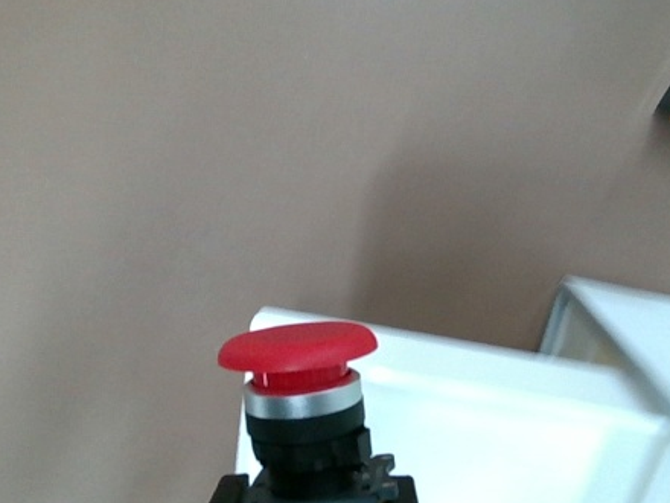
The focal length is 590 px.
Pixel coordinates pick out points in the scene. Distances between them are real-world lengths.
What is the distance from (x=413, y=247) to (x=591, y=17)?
20.8 centimetres

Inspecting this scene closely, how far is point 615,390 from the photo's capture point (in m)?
0.303

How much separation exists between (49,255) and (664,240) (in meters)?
0.505

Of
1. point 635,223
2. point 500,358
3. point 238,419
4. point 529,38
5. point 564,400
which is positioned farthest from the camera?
point 238,419

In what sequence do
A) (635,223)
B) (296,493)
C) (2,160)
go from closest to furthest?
(296,493) → (635,223) → (2,160)

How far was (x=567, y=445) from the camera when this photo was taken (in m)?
0.292

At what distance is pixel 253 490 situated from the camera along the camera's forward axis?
0.486 feet

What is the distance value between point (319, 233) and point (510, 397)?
237 millimetres

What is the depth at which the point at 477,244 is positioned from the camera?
1.544 feet

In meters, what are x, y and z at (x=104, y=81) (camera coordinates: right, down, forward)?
(-0.177, -0.130, 0.466)

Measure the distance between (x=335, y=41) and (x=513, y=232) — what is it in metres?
0.198

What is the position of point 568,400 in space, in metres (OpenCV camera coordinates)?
(0.117, 0.074, 0.286)

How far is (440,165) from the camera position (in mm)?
456

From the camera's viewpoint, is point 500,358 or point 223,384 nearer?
point 500,358

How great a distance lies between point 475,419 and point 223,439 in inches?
12.75

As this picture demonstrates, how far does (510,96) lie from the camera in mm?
436

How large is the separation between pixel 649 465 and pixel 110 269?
0.425 m

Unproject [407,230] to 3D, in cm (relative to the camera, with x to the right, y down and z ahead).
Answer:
(5.8, -1.6, 47.4)

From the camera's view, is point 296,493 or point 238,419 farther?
point 238,419

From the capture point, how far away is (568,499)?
0.303 m

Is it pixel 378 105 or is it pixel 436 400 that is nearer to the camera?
pixel 436 400

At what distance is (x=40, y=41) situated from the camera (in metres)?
0.463

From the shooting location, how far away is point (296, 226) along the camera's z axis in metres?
0.483
